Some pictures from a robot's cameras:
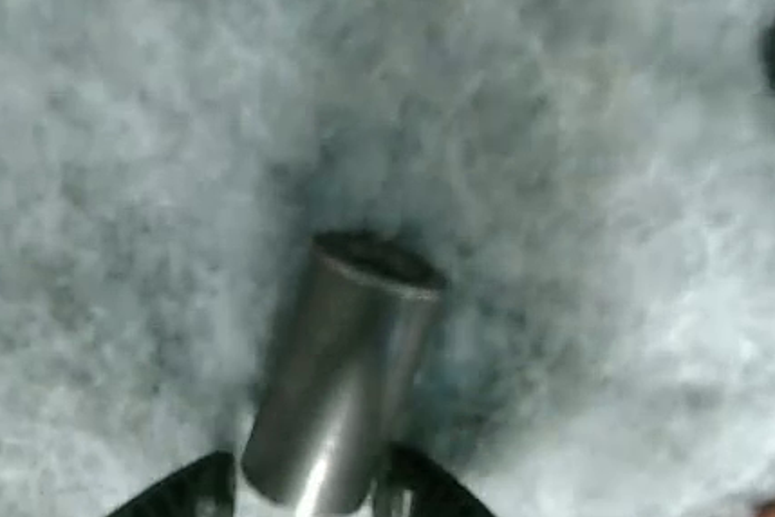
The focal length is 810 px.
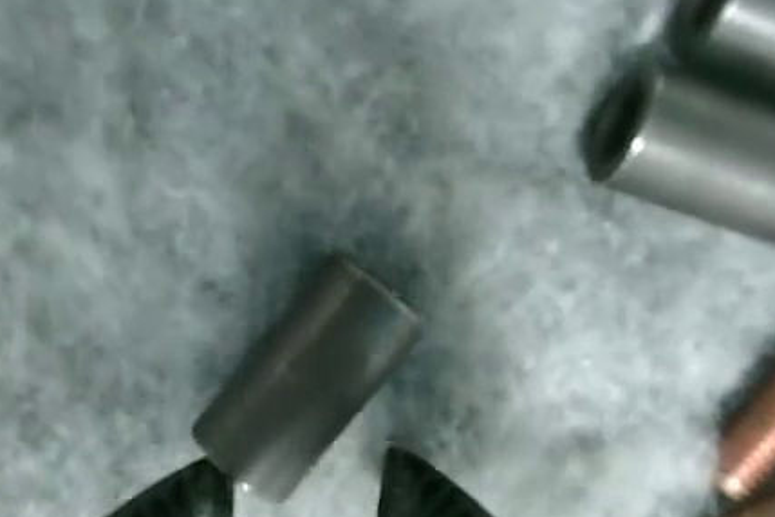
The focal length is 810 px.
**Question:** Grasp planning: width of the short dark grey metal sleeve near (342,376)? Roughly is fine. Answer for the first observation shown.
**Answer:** 18 millimeters.

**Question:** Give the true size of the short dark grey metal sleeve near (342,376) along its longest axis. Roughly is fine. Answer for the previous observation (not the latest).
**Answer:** 37 millimeters.

